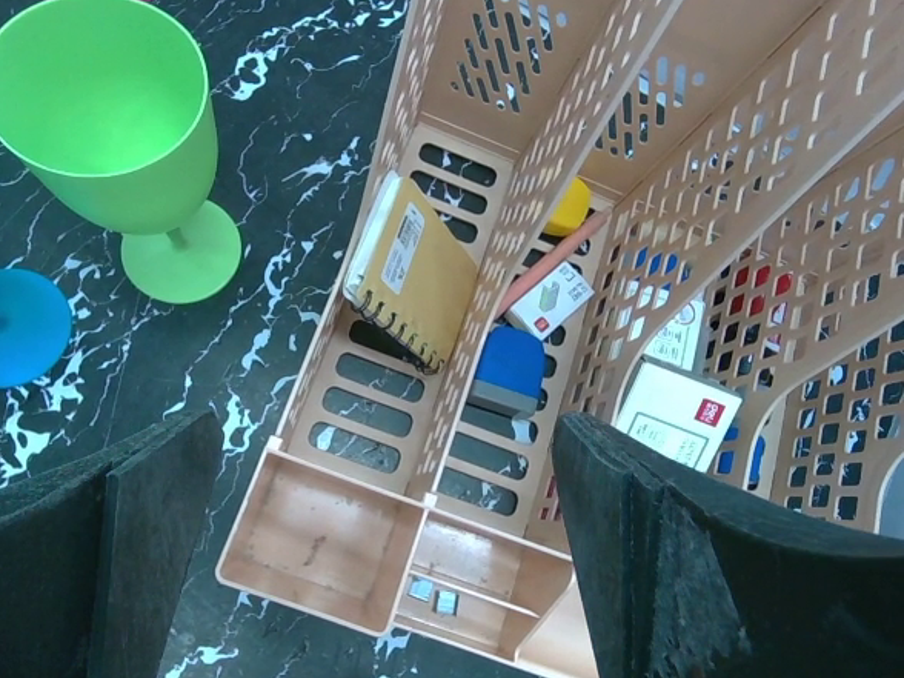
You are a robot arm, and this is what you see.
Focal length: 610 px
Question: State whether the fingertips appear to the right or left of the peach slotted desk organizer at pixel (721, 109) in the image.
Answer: left

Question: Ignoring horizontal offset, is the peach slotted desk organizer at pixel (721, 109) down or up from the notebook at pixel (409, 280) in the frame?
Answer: up

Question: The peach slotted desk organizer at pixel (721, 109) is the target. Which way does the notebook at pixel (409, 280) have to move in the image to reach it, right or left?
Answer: right

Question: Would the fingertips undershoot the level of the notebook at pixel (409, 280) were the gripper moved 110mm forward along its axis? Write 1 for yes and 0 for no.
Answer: 1

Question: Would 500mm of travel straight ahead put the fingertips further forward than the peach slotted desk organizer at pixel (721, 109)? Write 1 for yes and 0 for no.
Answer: 1

